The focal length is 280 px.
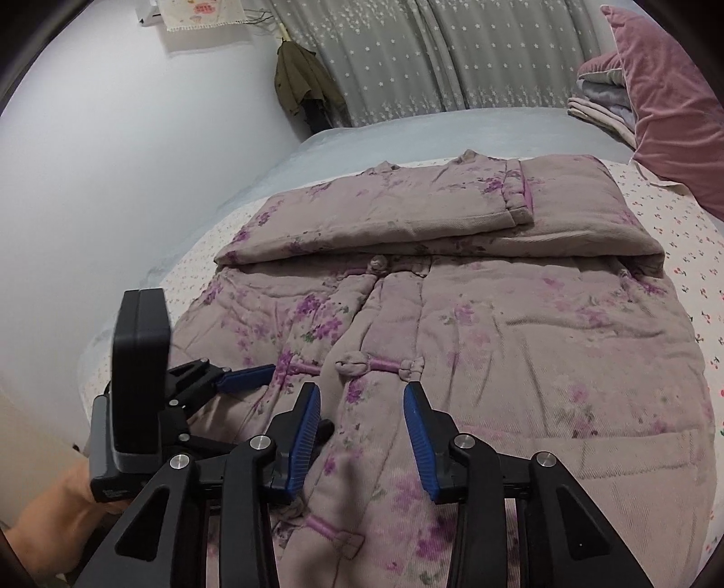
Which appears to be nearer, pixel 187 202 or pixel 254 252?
pixel 254 252

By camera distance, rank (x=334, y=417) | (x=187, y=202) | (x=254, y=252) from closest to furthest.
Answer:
(x=334, y=417)
(x=254, y=252)
(x=187, y=202)

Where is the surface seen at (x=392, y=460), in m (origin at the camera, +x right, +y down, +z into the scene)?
(0.014, 0.075, 0.127)

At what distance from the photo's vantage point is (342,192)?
0.318 metres

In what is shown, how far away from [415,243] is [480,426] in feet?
0.516

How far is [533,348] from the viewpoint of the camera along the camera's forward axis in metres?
0.132

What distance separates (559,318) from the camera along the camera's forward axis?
0.136 m

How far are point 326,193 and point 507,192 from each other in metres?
0.232

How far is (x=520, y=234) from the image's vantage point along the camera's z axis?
0.176 m

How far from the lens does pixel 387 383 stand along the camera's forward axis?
0.158 meters

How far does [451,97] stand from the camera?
1484mm

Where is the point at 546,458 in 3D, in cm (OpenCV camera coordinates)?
(5.8, 4.6, 6.5)

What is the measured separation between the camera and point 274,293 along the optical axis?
0.859 ft

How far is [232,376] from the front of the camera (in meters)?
0.190

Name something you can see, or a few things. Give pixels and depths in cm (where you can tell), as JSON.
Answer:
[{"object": "knot button", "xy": [351, 362], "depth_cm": 17.4}, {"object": "cherry-print sheet", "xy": [693, 244]}, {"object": "hanging olive jacket", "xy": [303, 86], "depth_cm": 147.1}]

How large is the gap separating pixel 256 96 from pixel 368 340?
217.6 centimetres

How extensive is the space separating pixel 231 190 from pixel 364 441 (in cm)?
178.6

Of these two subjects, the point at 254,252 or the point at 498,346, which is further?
the point at 254,252
